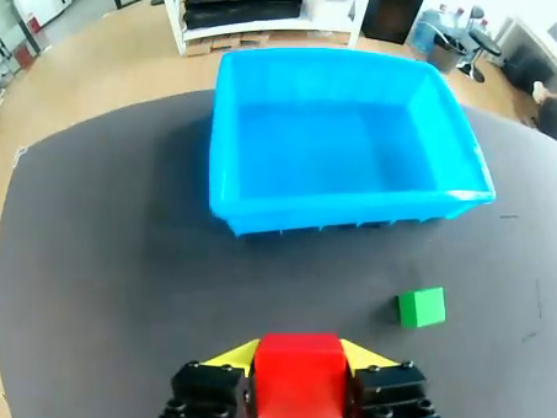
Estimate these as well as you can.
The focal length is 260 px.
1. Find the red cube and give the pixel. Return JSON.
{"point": [301, 381]}
